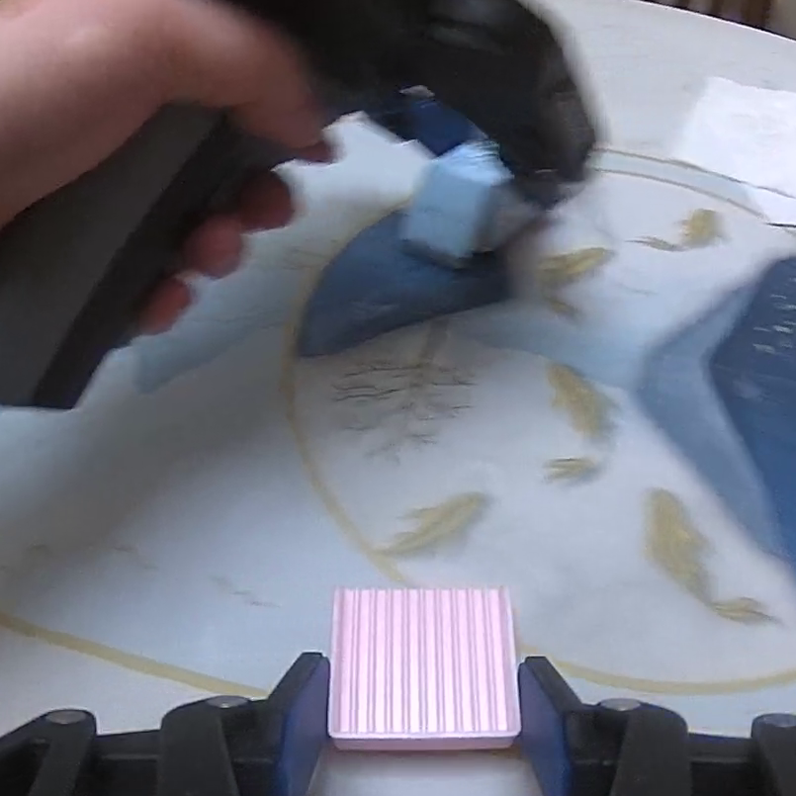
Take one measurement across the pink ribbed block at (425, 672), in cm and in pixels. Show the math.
True size ≈ 3.5 cm
Opposite edges: (425, 590), (425, 751)
Size in pixels = 751 - 590 = 161 px
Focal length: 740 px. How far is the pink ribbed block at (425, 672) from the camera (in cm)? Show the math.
Depth = focal length * true size / size in pixels = 740 * 3.5 / 161 = 16.1 cm
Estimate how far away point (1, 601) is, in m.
0.186
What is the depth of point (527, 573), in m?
0.194
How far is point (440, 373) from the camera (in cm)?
23.5
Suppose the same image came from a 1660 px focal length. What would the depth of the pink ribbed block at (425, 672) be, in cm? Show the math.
Depth = focal length * true size / size in pixels = 1660 * 3.5 / 161 = 36.1 cm
